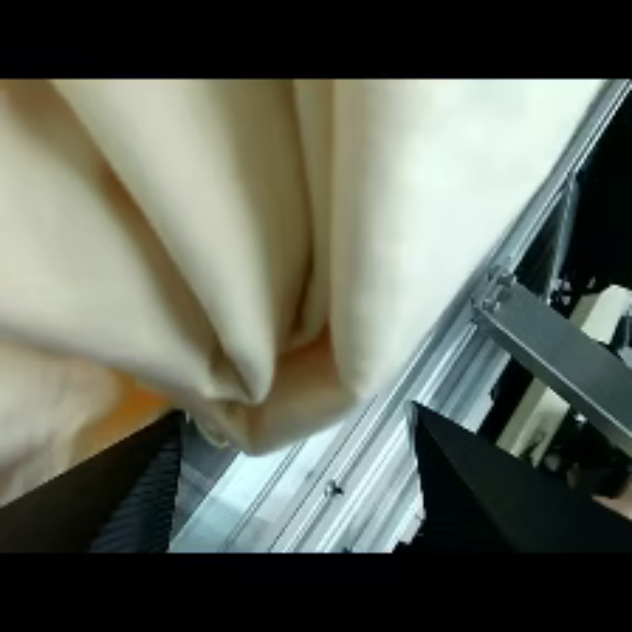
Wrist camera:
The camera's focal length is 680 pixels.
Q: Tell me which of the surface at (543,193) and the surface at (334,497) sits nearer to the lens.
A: The surface at (334,497).
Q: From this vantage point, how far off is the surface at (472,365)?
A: Around 50.3cm.
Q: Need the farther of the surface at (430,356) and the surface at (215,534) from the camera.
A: The surface at (430,356).
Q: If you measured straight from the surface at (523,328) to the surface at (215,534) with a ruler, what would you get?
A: Around 19.8cm.
